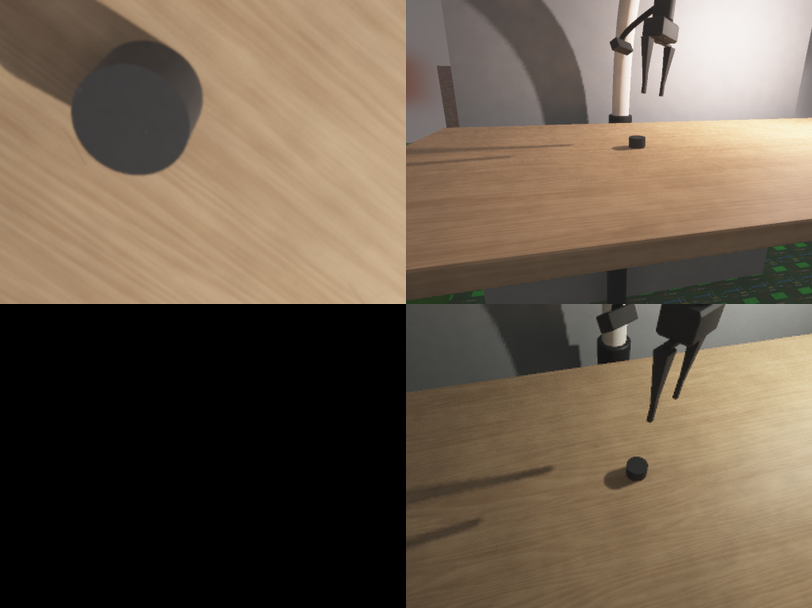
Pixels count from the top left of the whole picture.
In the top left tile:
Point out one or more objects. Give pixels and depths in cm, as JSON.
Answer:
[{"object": "cap", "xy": [138, 108], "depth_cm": 21.5}]

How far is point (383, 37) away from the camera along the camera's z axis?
215 mm

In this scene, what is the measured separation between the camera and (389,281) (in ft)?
0.837

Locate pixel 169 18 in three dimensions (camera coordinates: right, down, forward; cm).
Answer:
(-1.1, -4.3, 22.5)

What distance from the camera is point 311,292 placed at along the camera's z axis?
264 mm

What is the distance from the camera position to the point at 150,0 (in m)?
0.224

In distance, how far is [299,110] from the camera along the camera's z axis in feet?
0.758

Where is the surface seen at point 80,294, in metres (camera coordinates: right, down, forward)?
(-0.050, 0.059, 0.284)

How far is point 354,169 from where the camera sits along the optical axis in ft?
0.778

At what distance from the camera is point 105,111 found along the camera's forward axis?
0.218m

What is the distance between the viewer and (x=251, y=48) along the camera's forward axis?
0.737ft
